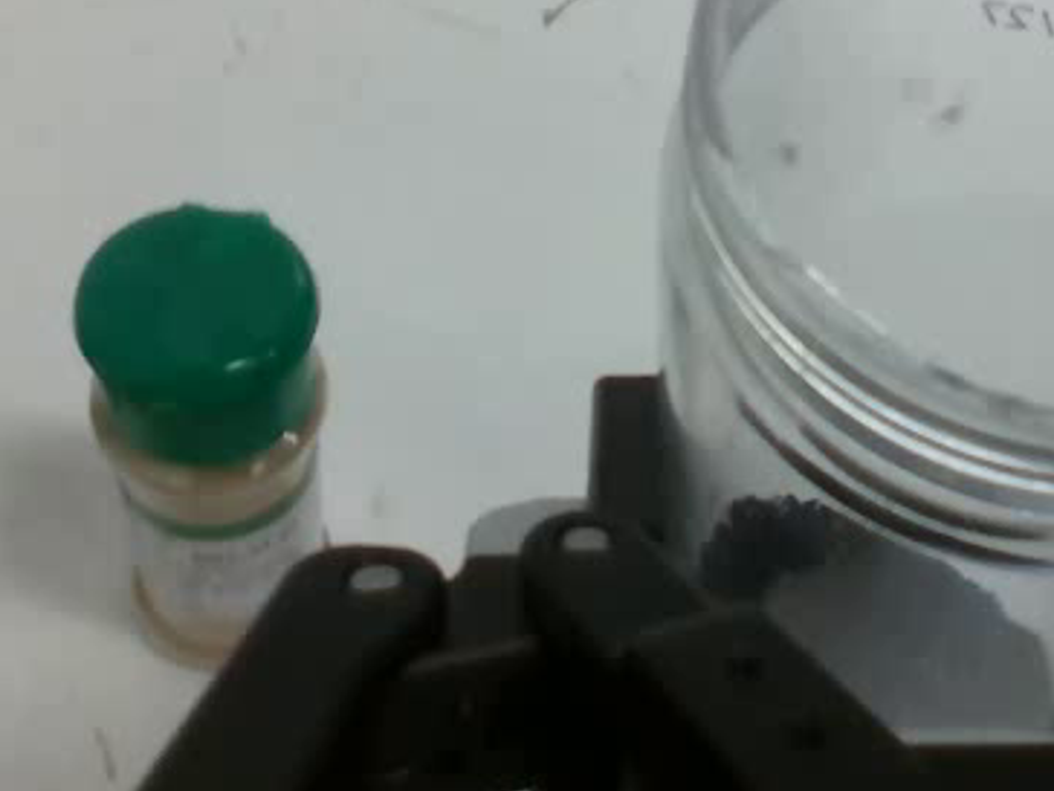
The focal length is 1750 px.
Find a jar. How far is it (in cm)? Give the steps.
Position in the image: (198, 299)
Opposite edges: (105, 451), (322, 413)
Apparent size = sqrt((322 - 105)^2 + (451 - 413)^2) = 220 px
Actual size: about 3.4 cm
Depth = focal length * actual size / apparent size = 1750 * 3.4 / 220 = 27.0 cm
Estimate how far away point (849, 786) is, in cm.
10.3
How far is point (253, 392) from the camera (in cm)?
26.3
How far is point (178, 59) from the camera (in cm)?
41.9
